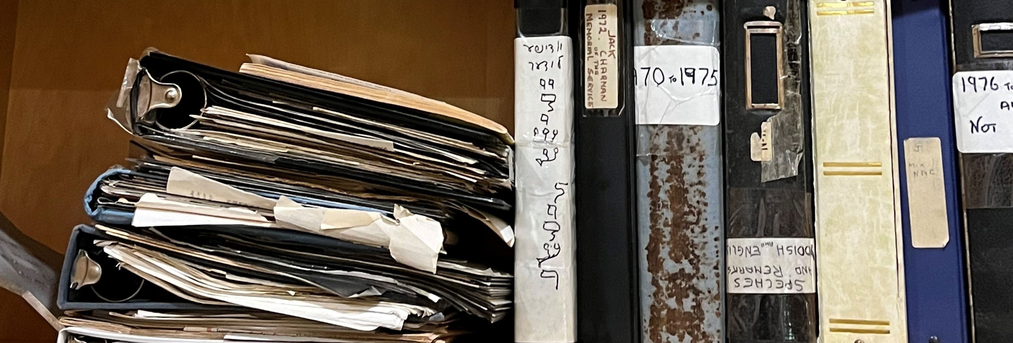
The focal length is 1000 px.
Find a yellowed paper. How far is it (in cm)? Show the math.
Location: (926, 192)
Endpoints: (921, 137), (931, 247)
Span in the image = sqrt((931 - 921)^2 + (247 - 137)^2) = 110 px
Real span ≈ 7.7 cm
Depth = focal length * real span / span in the image = 1000 * 7.7 / 110 = 70.0 cm
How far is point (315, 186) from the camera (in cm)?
71.7
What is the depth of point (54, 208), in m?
0.926
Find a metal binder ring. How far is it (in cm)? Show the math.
Location: (168, 99)
Endpoints: (131, 103), (207, 95)
Span in the image = sqrt((207 - 131)^2 + (103 - 95)^2) = 76 px
Real span ≈ 5.3 cm
Depth = focal length * real span / span in the image = 1000 * 5.3 / 76 = 69.7 cm
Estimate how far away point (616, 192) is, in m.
0.719
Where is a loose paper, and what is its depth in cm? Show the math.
Location: (370, 230)
Endpoints: (275, 208), (441, 245)
Span in the image = sqrt((441 - 275)^2 + (245 - 208)^2) = 170 px
Real span ≈ 11.7 cm
Depth = focal length * real span / span in the image = 1000 * 11.7 / 170 = 68.8 cm
